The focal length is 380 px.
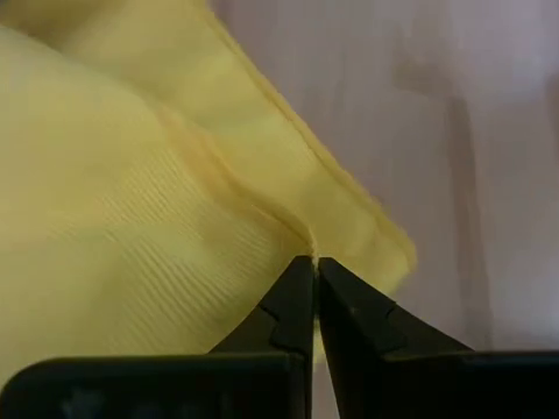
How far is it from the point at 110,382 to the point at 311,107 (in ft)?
0.494

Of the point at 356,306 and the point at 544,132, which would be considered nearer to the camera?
the point at 356,306

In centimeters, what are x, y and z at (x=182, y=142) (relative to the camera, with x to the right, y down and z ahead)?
(-3.3, -2.3, 13.1)

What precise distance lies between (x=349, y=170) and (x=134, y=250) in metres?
0.092

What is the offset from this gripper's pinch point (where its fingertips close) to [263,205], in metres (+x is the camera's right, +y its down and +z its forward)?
(-0.018, -0.020, 0.022)

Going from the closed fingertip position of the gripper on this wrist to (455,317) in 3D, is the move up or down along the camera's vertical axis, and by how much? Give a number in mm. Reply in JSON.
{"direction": "down", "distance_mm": 25}

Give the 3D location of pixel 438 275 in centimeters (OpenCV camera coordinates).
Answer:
(6.5, 2.7, 15.5)

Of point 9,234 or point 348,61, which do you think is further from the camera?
point 348,61

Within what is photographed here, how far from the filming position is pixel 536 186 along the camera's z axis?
0.569 ft

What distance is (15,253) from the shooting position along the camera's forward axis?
0.120 m

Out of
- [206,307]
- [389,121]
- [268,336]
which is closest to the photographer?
[268,336]

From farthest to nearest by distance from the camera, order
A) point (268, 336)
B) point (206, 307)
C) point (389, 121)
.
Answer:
point (389, 121), point (206, 307), point (268, 336)

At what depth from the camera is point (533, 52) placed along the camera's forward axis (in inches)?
7.76

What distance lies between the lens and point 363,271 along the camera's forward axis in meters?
0.134

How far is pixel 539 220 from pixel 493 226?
0.95 inches

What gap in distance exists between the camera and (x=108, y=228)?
4.88 inches

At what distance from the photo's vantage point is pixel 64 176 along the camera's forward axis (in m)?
0.124

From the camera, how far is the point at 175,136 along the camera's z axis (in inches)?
5.16

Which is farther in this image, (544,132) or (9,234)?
(544,132)

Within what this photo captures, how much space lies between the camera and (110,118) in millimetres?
128

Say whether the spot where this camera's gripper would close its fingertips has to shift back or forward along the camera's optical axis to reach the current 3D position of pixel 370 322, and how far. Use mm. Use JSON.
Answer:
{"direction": "back", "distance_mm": 40}

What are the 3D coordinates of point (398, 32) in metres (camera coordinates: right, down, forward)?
(0.060, -0.089, 0.189)

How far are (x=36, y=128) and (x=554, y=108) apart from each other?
229mm

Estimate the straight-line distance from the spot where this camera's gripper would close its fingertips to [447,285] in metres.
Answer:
0.074

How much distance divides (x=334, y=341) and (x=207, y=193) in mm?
67

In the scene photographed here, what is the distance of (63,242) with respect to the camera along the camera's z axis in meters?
0.122

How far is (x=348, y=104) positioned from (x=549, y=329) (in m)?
0.128
